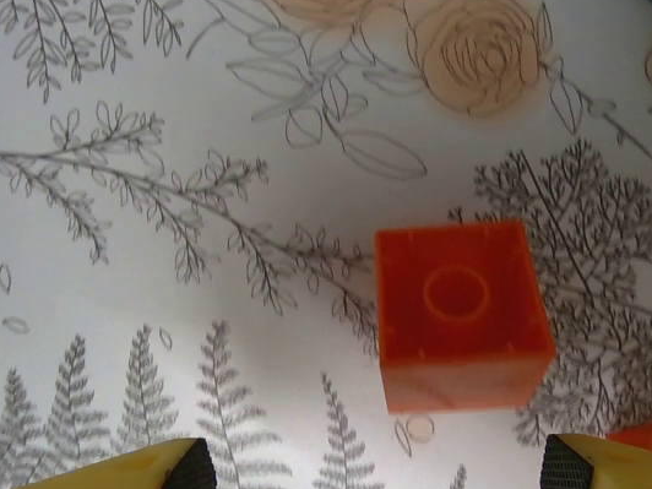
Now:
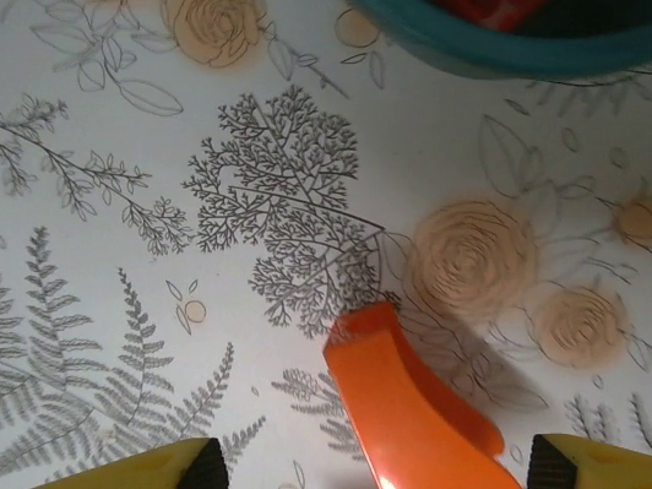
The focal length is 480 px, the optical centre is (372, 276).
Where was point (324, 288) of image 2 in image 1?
[593, 399]
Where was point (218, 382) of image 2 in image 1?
out of view
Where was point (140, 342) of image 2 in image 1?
[343, 466]
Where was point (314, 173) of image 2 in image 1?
[596, 255]
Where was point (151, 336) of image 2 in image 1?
[358, 458]
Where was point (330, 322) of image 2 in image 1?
hidden
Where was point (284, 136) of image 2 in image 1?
[562, 207]
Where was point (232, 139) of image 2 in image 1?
[490, 210]
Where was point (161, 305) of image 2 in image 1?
[374, 420]
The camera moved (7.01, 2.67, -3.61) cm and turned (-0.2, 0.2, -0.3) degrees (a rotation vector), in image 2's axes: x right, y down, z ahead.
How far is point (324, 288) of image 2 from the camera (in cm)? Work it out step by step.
Same point in image 1: (593, 399)
Lens distortion: small
Corrected for the turn = (593, 399) rotated by (0.2, -0.2, 0.3) degrees = (590, 398)
Disparity in x = 590 - 324 = 266 px
Pixels from centre = 590 - 372 = 218 px
Depth = (focal length × move right - pixels from centre × move ahead) / disparity = (480 × 7.01 - 218 × (-3.61)) / 266 = (3364.8 - (-786.98)) / 266 = 4151.78 / 266 = 15.6 cm
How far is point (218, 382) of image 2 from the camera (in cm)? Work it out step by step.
Same point in image 1: out of view, so can't triangulate
Depth by eye ≈ 16.3 cm
